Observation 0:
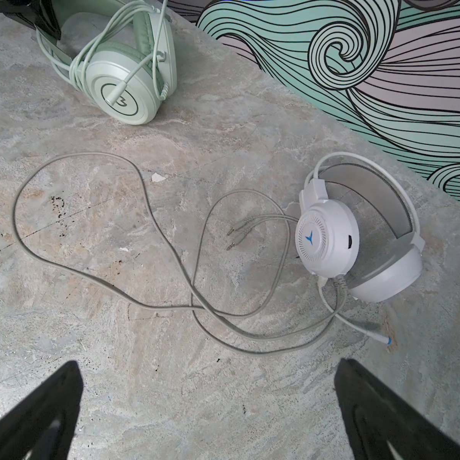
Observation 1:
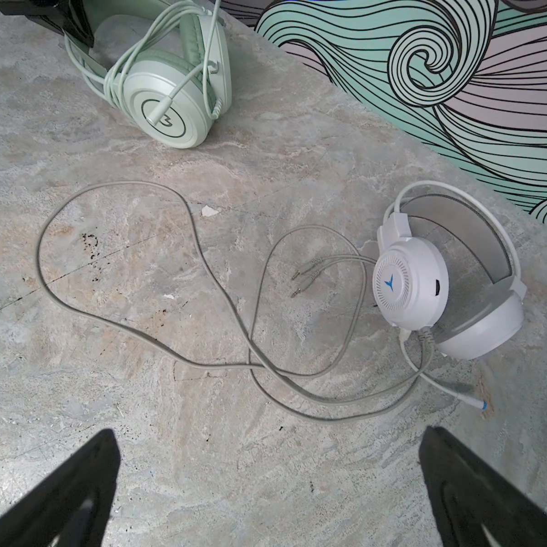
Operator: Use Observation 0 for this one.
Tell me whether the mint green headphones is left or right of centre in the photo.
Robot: left
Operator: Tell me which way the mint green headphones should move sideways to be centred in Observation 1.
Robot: right
